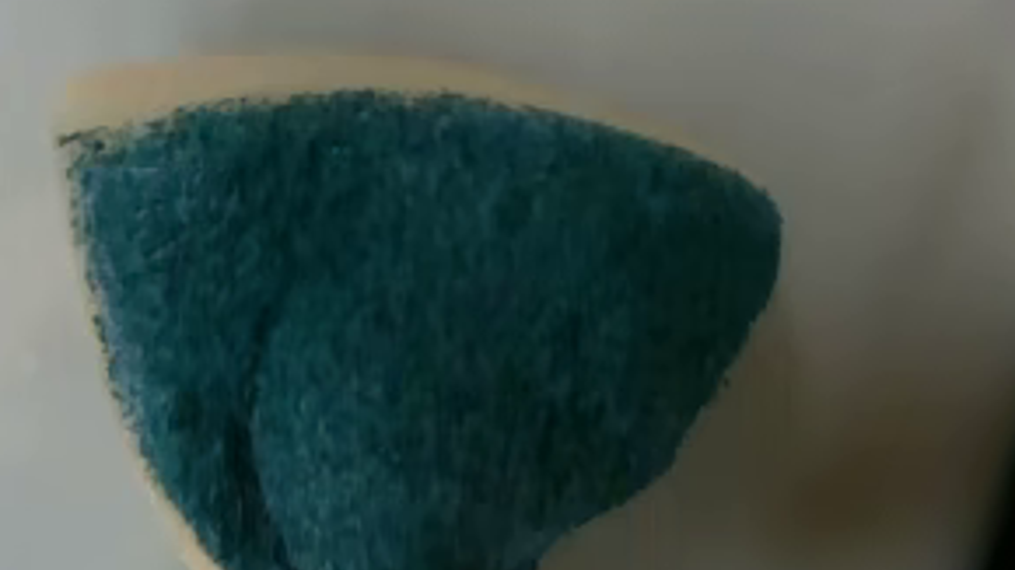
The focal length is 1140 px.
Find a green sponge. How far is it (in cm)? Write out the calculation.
Pixel: (428, 288)
Edges: (169, 497), (555, 117)
Apparent size = sqrt((555 - 169)^2 + (497 - 117)^2) = 542 px
Actual size ≈ 4.8 cm
Depth = focal length * actual size / apparent size = 1140 * 4.8 / 542 = 10.1 cm
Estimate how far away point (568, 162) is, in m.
0.101
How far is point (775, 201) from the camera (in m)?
0.124
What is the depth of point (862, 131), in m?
0.124
